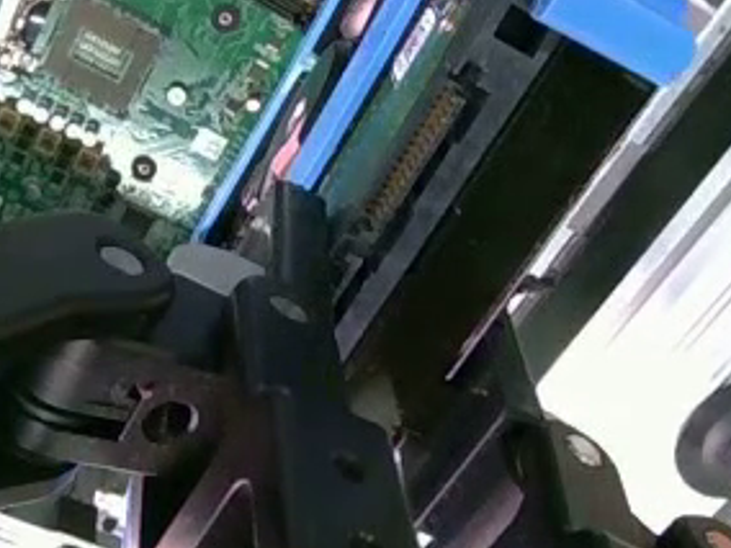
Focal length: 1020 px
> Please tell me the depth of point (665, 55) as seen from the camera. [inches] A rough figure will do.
About 5in.
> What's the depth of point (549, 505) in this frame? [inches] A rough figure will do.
About 4in.
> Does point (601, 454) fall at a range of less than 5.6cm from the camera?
No.
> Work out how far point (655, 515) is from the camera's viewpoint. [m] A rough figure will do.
About 0.60m.
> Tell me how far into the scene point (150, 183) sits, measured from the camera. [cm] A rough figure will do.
About 45cm.
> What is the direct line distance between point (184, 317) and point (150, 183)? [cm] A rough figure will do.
About 35cm.
